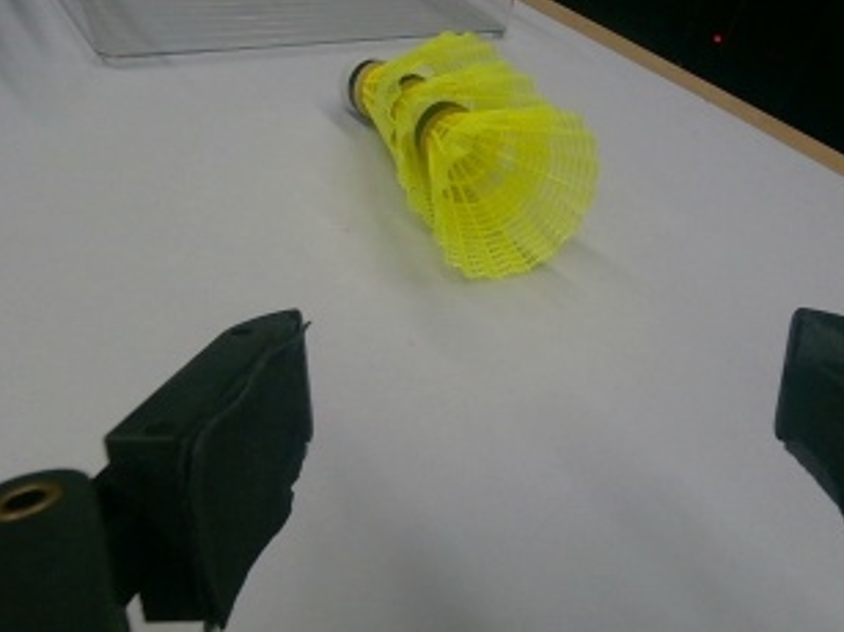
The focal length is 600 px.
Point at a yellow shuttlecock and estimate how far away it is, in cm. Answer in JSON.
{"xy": [509, 158], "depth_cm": 22.3}
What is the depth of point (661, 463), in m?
0.176
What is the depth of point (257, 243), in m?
0.209
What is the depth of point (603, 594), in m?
0.143
